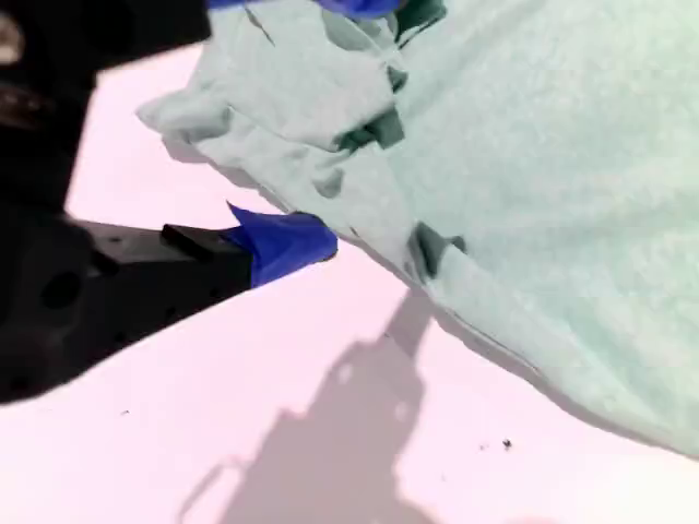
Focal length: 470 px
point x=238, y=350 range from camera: 196 mm.
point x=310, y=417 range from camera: 172 mm.
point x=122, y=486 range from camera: 205 mm.
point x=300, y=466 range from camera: 169 mm.
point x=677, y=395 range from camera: 122 mm.
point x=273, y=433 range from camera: 178 mm.
